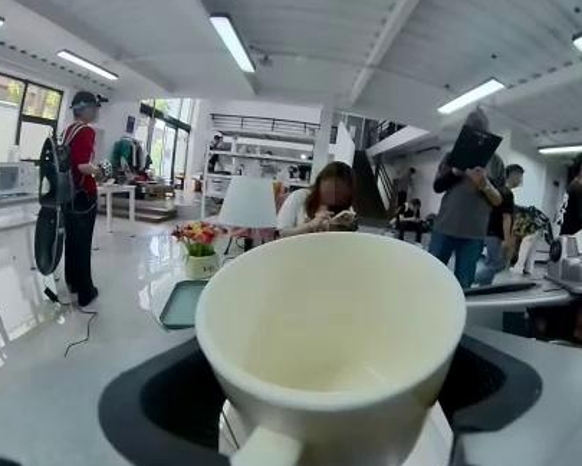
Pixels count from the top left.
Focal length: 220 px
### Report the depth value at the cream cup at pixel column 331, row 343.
about 10.0cm

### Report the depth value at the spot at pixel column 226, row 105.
about 486.1cm

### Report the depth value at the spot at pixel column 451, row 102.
about 213.1cm

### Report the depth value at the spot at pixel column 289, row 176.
about 391.5cm

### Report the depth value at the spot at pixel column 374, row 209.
about 572.3cm

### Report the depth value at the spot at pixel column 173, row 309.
about 54.6cm

